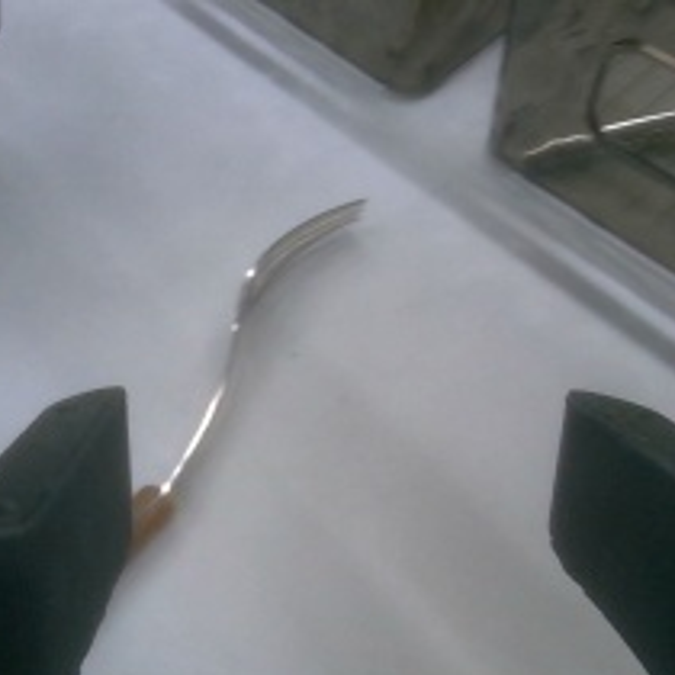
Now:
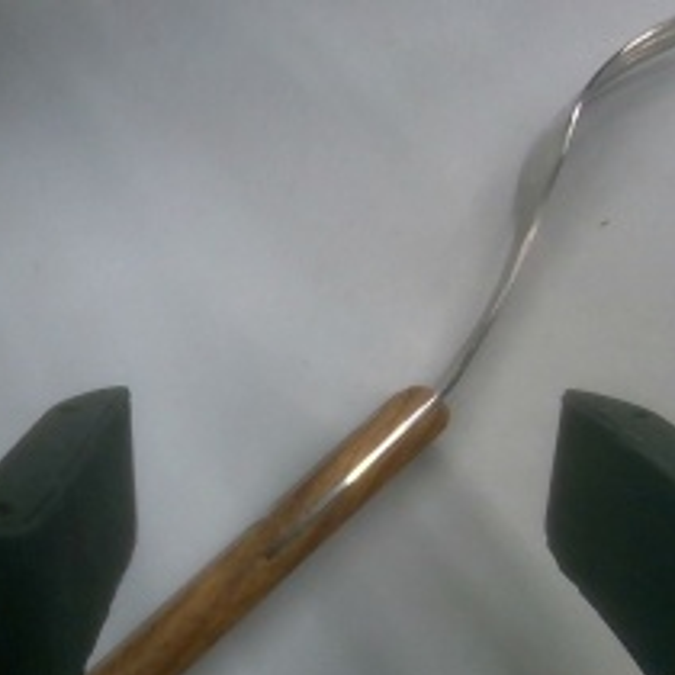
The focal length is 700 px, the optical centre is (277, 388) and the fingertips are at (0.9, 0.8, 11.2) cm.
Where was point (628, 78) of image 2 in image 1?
[309, 253]
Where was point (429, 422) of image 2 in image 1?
[154, 514]
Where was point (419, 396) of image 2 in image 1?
[150, 493]
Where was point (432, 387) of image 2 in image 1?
[162, 485]
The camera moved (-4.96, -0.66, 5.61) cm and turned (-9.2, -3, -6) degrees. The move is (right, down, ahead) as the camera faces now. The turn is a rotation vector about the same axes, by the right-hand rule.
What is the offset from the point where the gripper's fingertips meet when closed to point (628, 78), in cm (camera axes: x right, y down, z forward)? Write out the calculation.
Match in image 1: (309, 253)
Lens distortion: small
Without the rotation = (309, 253) rotated by (9.2, 3, 6) degrees = (369, 137)
Shift in x = 369 − 628 = -259 px
Pixels from centre = 369 − 277 = 92 px
Depth = (focal length × move right − pixels from centre × move ahead) / shift = (700 × (-4.96) − 92 × 5.61) / (-259) = (-3472 − 516.12) / (-259) = -3988.12 / (-259) = 15.4 cm
Right of the camera = (x − centre x) × depth / focal length = (628 − 277) × 15.4 / 700 = 7.7 cm
Down from the camera = (y − centre y) × depth / focal length = (78 − 388) × 15.4 / 700 = -6.8 cm
From the fingertips = (right, down, depth) − fingertips = (7.7, -6.8, 15.4) − (0.9, 0.8, 11.2) = (6.8, -7.6, 4.2) cm
Between the fingers? no
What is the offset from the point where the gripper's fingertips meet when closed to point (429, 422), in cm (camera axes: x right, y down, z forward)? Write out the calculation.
Match in image 1: (154, 514)
Lens distortion: small
Without the rotation = (154, 514) rotated by (9.2, 3, 6) degrees = (187, 389)
Shift in x = 187 − 429 = -242 px
Pixels from centre = 187 − 277 = -90 px
Depth = (focal length × move right − pixels from centre × move ahead) / shift = (700 × (-4.96) − (-90) × 5.61) / (-242) = (-3472 − (-504.9)) / (-242) = -2967.1 / (-242) = 12.3 cm
Right of the camera = (x − centre x) × depth / focal length = (429 − 277) × 12.3 / 700 = 2.7 cm
Down from the camera = (y − centre y) × depth / focal length = (422 − 388) × 12.3 / 700 = 0.6 cm
From the fingertips = (right, down, depth) − fingertips = (2.7, 0.6, 12.3) − (0.9, 0.8, 11.2) = (1.8, -0.2, 1.1) cm
Between the fingers? maybe
